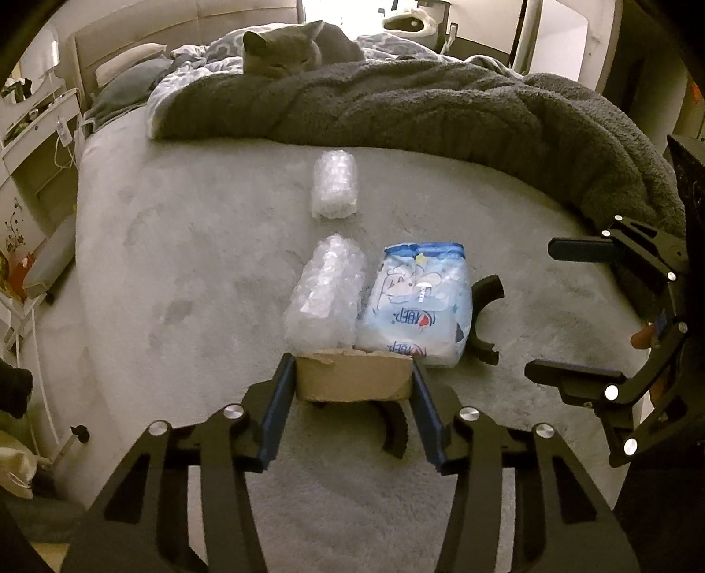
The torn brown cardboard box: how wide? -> 0.020 meters
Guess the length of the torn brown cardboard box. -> 0.045 meters
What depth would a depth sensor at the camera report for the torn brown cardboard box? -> 0.098 meters
